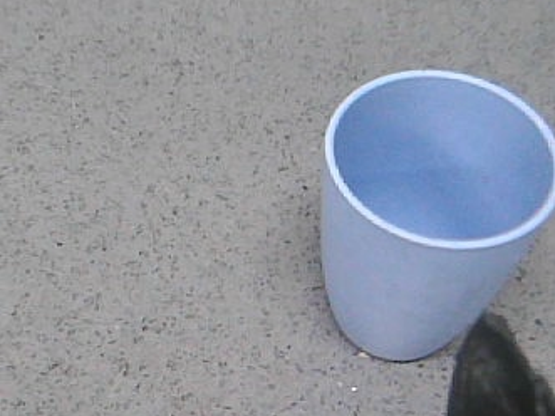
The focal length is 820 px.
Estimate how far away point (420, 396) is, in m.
0.34
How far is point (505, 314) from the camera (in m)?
0.36
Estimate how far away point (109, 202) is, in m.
0.40
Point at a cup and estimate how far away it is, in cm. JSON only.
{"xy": [443, 171], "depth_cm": 33.1}
